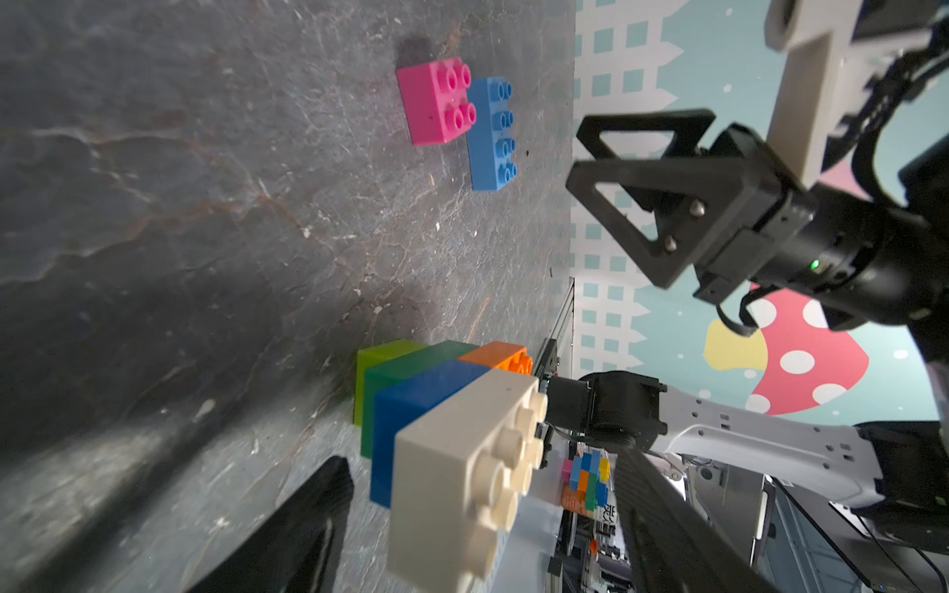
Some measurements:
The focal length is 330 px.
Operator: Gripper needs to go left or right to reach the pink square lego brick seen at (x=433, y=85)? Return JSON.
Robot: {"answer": "left"}
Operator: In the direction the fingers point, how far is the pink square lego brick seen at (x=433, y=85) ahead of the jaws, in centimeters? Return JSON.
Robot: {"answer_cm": 11.0}
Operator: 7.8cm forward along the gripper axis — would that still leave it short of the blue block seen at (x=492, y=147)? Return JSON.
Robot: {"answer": true}
